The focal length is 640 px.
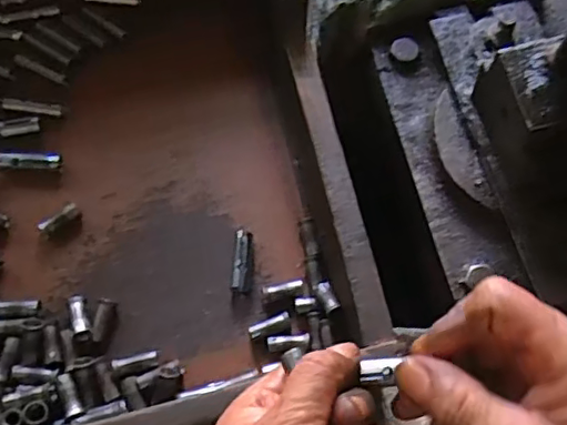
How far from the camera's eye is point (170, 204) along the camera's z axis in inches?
16.85

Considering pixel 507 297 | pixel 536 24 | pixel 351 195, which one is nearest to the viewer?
pixel 507 297

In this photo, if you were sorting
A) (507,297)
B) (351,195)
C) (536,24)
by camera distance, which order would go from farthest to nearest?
(536,24), (351,195), (507,297)

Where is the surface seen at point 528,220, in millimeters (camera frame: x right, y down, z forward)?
(143, 5, 360)

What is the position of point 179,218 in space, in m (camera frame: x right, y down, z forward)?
(-0.067, 0.004, 0.426)

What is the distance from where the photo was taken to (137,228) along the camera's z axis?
1.383 ft

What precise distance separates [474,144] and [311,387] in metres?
0.21

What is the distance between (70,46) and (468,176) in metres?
0.28

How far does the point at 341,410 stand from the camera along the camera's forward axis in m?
0.24

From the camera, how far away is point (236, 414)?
0.27m

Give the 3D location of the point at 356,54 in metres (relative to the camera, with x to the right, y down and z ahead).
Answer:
(0.051, -0.109, 0.441)

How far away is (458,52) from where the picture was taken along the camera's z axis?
0.41 metres

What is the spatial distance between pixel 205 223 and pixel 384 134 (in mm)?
133

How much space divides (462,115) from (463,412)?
0.717ft

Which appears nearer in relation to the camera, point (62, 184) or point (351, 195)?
point (351, 195)

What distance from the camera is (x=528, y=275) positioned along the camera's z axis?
362 millimetres

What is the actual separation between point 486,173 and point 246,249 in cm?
15.6

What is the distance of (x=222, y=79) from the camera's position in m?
0.45

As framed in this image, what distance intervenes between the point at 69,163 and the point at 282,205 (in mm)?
137

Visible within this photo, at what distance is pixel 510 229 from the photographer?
0.37 meters

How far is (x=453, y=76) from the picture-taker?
407 millimetres

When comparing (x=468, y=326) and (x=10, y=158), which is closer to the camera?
(x=468, y=326)

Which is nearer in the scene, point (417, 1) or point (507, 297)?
point (507, 297)
